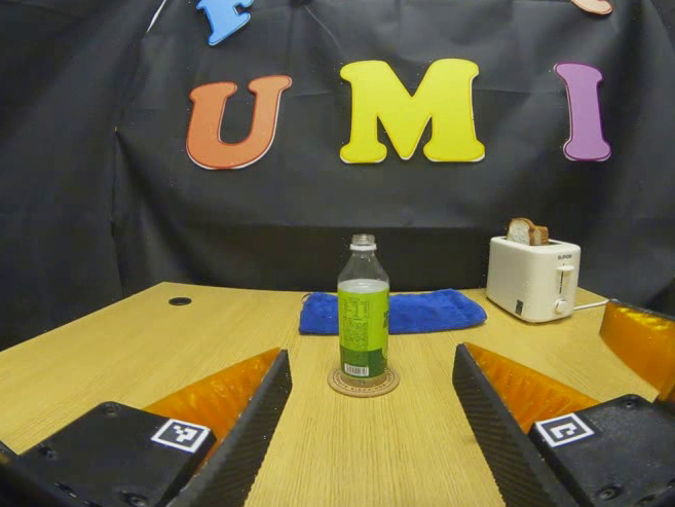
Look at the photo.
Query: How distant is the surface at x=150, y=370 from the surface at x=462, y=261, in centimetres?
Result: roughly 66.3 cm
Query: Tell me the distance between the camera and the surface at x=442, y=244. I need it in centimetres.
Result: roughly 71.3 cm
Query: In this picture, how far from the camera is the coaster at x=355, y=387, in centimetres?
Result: roughly 35.6 cm
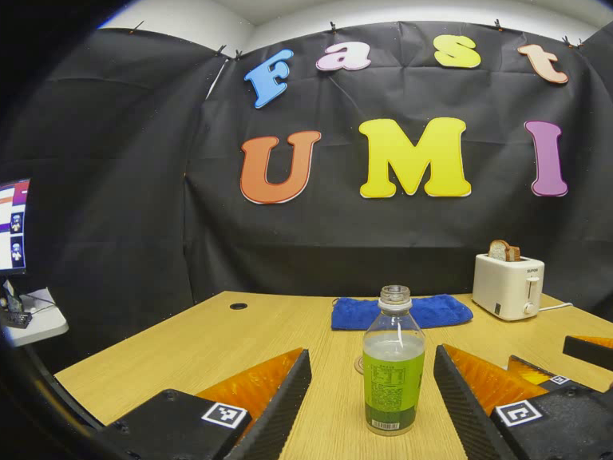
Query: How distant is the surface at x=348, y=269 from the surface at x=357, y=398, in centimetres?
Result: roughly 49.4 cm
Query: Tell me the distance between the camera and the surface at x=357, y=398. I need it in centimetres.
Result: roughly 25.6 cm
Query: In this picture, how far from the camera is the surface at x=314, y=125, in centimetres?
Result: roughly 81.6 cm
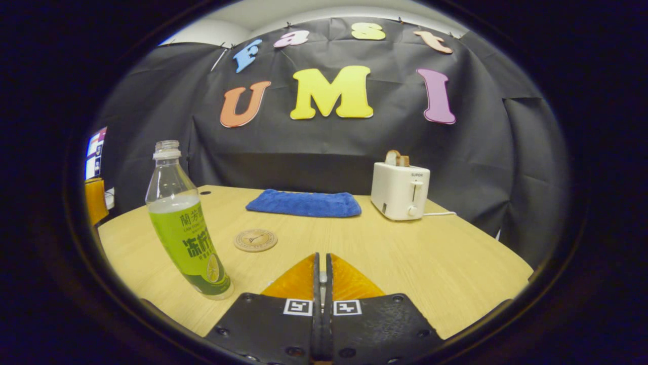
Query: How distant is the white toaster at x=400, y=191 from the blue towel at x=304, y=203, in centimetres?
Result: roughly 28.4 cm
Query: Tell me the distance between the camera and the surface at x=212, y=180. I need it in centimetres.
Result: roughly 77.8 cm
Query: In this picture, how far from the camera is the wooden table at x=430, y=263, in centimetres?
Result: roughly 20.8 cm
